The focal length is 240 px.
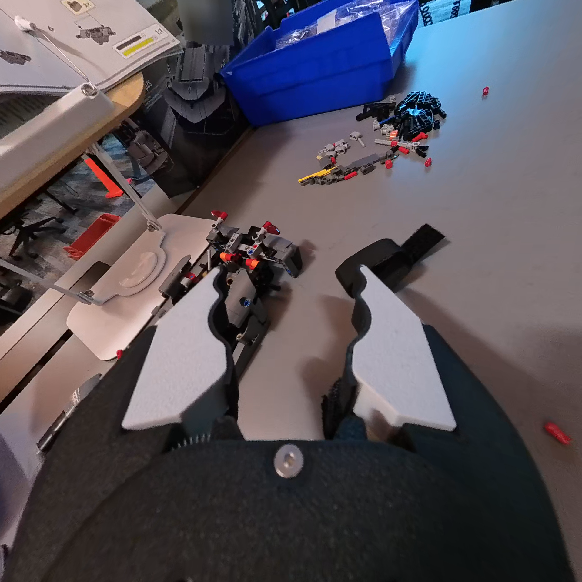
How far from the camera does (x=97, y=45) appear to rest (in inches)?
9.68

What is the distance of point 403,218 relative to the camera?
24.4cm

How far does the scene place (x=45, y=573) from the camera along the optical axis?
0.039m

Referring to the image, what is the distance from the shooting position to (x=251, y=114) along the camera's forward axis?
486mm

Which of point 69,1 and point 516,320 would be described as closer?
point 516,320

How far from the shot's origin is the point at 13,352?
14.31 inches

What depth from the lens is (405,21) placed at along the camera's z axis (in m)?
0.397

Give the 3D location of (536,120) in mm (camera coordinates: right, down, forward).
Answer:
(254, -176, 253)

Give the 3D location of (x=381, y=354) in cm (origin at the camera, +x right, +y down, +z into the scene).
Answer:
(2.8, 2.0, 7.7)

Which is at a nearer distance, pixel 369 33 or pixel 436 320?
pixel 436 320

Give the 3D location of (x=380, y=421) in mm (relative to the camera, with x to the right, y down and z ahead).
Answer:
(24, 35, 65)

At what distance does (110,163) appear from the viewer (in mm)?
272

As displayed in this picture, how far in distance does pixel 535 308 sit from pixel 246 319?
20.7 cm

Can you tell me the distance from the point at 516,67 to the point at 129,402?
52.1cm

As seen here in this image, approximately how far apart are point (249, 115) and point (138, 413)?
22.61 inches

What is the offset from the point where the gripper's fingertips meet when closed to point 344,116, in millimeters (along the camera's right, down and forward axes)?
(88, -271, 250)

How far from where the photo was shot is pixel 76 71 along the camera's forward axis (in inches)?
9.20

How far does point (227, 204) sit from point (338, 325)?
0.277 metres

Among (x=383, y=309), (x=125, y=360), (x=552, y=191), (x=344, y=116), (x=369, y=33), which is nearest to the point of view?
(x=125, y=360)

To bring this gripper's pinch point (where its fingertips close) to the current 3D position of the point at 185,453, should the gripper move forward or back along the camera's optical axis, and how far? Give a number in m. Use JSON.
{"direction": "back", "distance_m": 0.101}

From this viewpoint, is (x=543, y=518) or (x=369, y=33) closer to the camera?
(x=543, y=518)

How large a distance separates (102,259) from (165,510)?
498 millimetres

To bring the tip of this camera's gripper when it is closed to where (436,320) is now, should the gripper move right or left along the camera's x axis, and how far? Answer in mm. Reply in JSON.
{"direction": "right", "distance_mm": 108}

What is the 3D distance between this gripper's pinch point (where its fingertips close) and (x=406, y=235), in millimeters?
140

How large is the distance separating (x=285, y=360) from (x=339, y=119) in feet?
1.328

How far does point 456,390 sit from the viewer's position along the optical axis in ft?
0.219

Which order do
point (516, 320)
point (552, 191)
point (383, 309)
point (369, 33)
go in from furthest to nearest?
point (369, 33) > point (552, 191) > point (516, 320) > point (383, 309)
